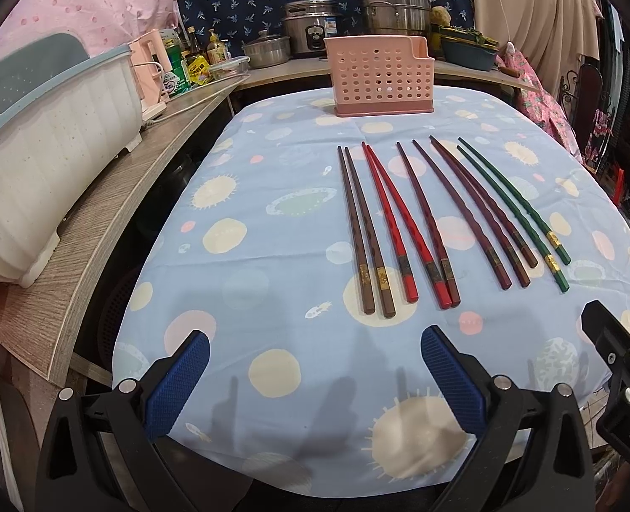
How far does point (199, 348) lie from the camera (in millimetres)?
102

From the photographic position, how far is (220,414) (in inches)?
5.57

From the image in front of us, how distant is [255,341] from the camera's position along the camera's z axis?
17.5 centimetres

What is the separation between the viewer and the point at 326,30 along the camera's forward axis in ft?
2.300

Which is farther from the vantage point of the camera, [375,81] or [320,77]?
[320,77]

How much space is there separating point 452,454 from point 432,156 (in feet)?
1.043

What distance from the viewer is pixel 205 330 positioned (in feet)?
0.608

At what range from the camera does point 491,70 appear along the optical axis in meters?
0.655

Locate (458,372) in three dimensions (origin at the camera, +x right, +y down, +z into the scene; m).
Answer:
(0.051, 0.041, 0.075)

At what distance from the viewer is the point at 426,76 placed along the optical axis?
338 millimetres

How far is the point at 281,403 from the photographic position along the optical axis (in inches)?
5.68

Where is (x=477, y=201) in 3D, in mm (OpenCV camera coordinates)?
(169, -57, 227)

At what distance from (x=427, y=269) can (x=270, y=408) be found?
153mm

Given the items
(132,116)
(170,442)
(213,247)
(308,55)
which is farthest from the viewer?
(308,55)

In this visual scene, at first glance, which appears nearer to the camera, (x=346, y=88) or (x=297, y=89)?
(x=346, y=88)

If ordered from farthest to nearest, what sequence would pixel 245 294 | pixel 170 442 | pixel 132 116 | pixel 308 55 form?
pixel 308 55
pixel 132 116
pixel 245 294
pixel 170 442

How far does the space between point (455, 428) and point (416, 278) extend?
116mm

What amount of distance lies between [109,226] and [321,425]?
25.0 cm

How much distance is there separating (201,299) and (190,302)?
0.039 ft

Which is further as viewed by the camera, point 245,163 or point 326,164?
point 245,163

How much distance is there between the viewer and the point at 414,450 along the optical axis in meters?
0.113

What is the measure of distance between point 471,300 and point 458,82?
2.772 ft

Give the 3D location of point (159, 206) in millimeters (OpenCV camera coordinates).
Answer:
(-384, -122, 546)
